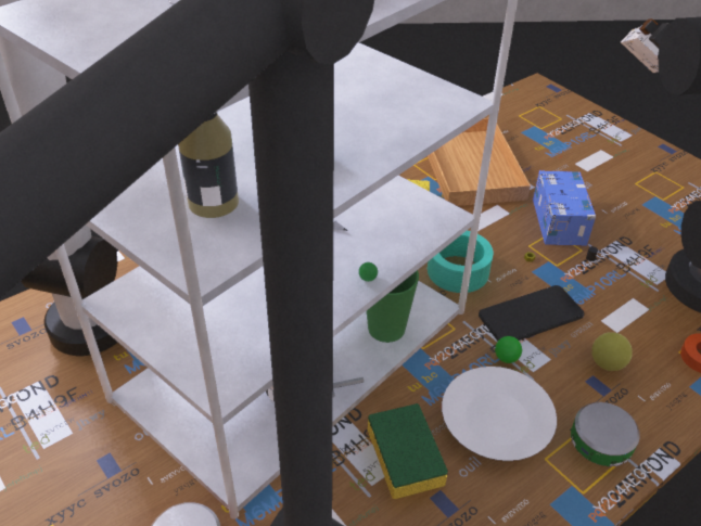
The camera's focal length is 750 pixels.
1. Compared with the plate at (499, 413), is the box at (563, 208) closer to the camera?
No
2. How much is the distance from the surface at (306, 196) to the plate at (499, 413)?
67.3 cm
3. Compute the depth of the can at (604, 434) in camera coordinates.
97.3 cm
